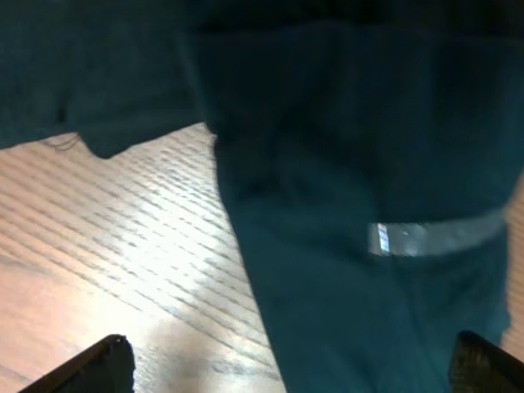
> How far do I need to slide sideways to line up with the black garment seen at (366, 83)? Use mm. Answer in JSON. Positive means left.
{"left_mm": -29}
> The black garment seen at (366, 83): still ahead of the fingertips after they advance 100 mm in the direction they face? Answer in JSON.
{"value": false}
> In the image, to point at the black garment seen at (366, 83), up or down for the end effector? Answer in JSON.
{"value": "up"}
